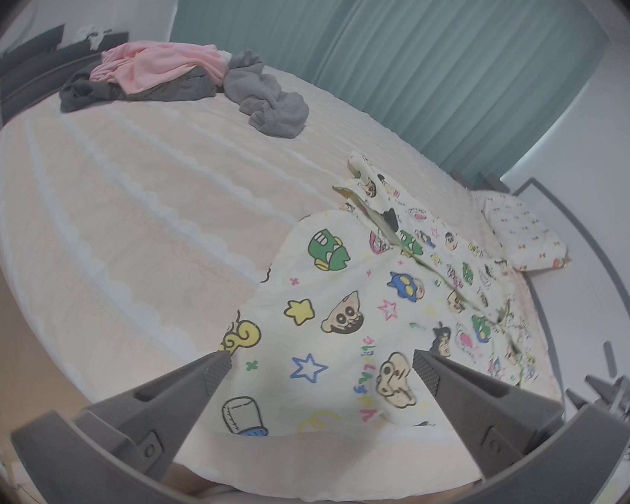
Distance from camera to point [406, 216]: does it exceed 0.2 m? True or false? true
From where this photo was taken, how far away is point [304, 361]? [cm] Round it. 13 cm
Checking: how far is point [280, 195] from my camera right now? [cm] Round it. 23 cm
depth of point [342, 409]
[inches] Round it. 4 in
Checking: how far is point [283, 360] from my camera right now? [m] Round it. 0.12 m
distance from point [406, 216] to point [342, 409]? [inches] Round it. 13 in
